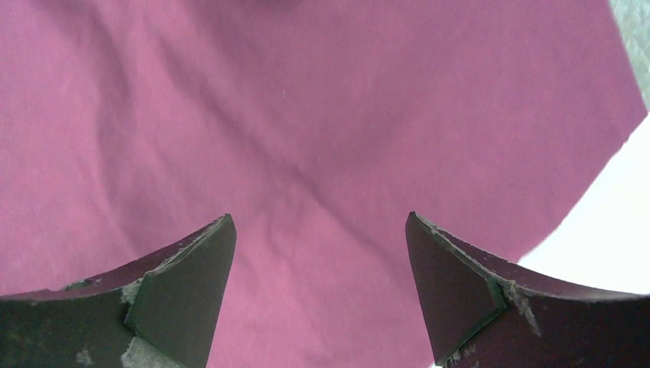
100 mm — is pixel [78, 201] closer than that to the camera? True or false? False
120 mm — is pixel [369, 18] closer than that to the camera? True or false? False
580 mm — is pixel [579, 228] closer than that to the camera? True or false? True
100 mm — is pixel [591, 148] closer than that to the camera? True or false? False
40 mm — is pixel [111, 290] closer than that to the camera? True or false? False
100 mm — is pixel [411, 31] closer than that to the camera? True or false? False
